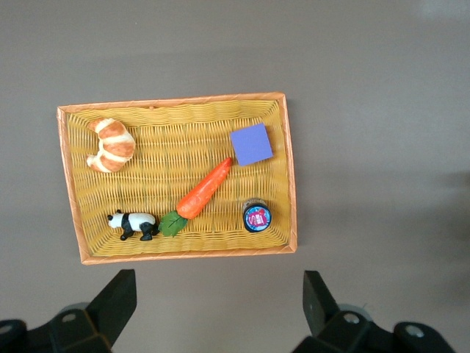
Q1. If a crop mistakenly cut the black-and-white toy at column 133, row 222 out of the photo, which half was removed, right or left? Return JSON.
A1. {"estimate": "left"}

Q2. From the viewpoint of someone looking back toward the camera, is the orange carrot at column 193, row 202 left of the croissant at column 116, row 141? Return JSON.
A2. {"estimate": "yes"}

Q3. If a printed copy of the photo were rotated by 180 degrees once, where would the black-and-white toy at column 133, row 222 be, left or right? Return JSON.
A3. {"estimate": "right"}

